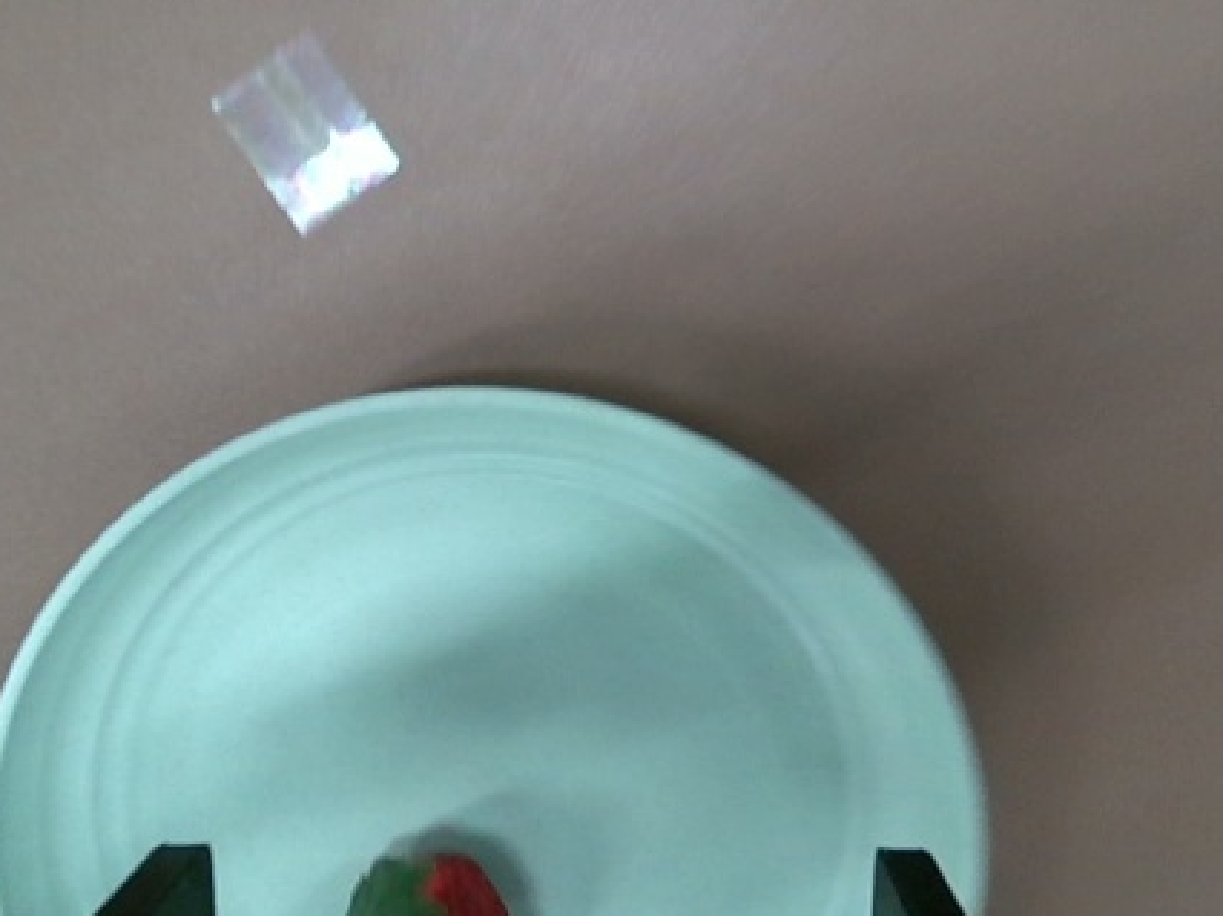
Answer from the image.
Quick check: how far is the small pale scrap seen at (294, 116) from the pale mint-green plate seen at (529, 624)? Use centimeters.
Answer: 11.1 centimeters
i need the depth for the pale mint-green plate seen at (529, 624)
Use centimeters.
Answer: 23.1 centimeters
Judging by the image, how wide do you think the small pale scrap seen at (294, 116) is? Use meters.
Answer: 0.024 meters
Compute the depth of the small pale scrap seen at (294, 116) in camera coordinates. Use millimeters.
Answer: 215 millimeters
